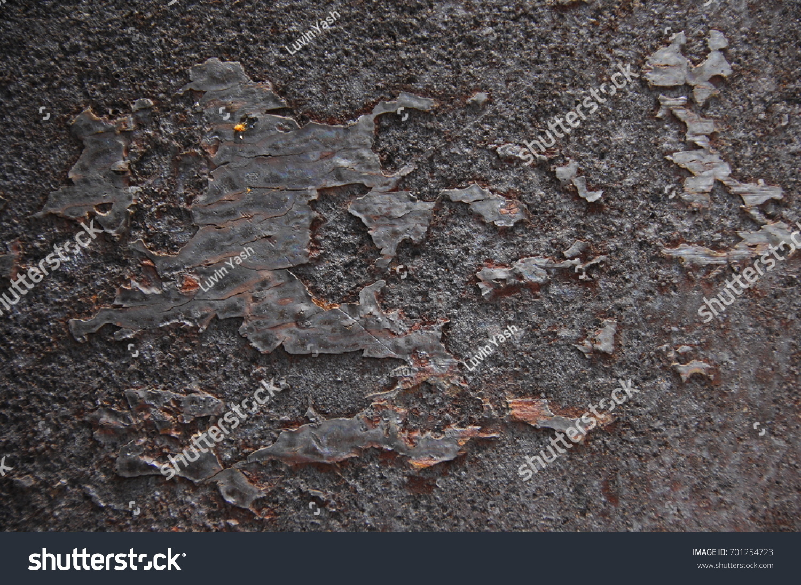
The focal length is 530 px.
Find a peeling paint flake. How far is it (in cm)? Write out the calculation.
Position in the image: (281, 235)
Endpoints: (185, 87), (419, 381)
Apparent size = sqrt((419 - 185)^2 + (381 - 87)^2) = 376 px
Physical size: about 17.0 cm
Distance = focal length * physical size / apparent size = 530 * 17.0 / 376 = 24.0 cm
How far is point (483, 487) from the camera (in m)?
0.241
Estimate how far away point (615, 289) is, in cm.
24.1
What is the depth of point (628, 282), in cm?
24.1
